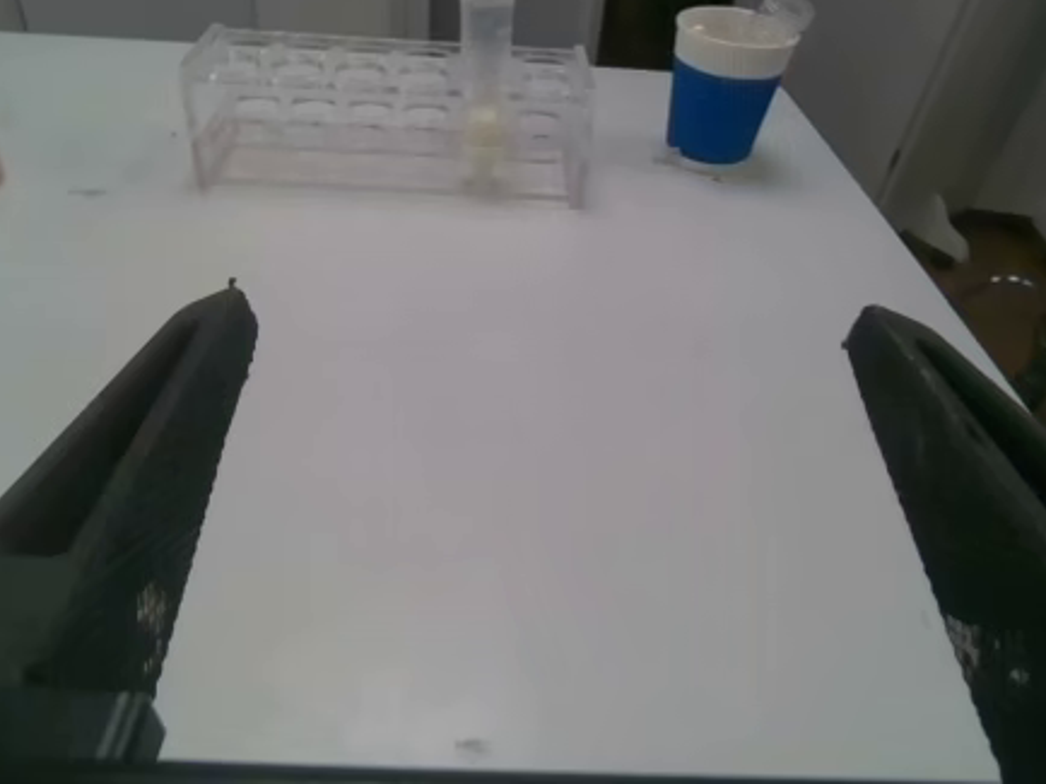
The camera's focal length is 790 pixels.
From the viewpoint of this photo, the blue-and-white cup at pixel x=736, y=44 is 0.475 m away.
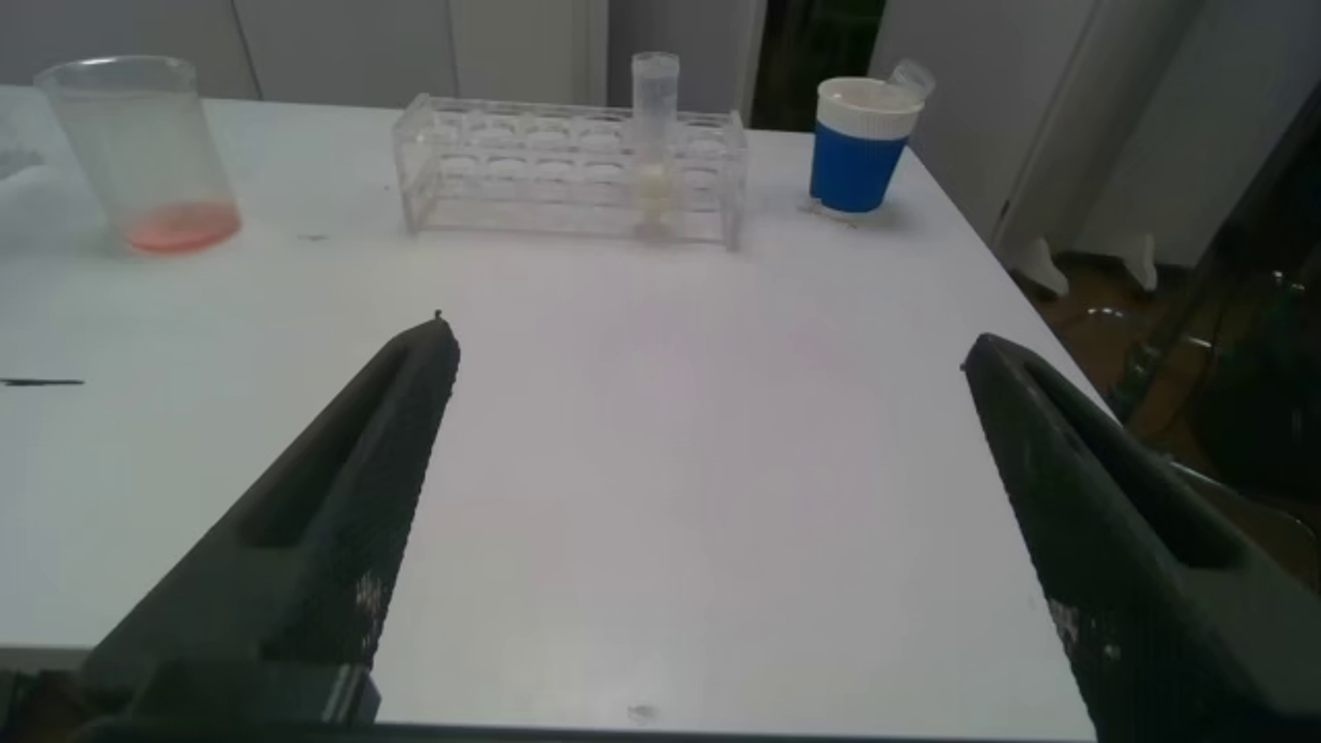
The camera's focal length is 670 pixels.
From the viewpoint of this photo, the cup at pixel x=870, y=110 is 0.475 m away.
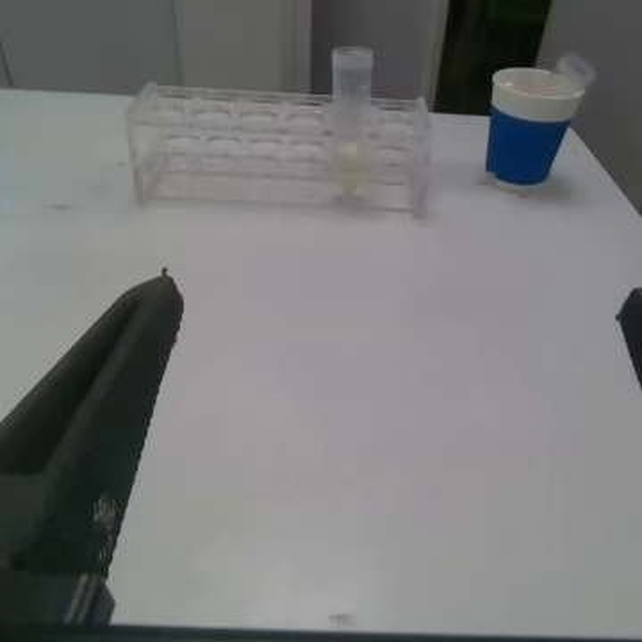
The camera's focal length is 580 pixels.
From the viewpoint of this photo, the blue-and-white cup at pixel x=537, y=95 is 0.473 m away.
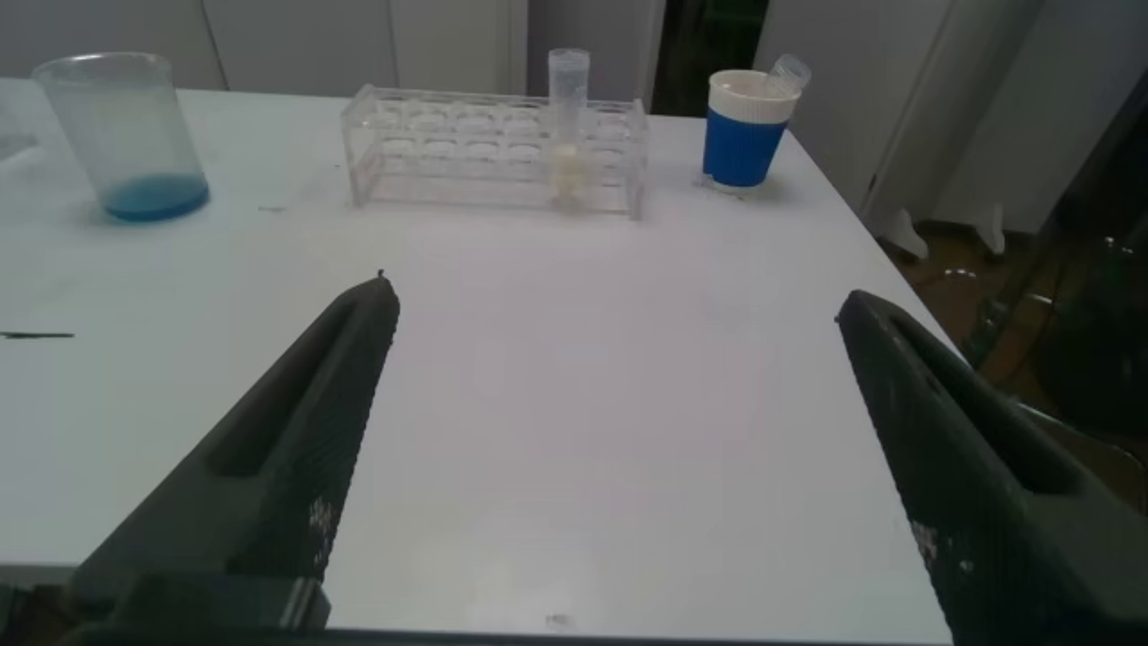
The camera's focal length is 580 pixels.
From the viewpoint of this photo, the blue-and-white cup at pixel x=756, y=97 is 0.476 m away.
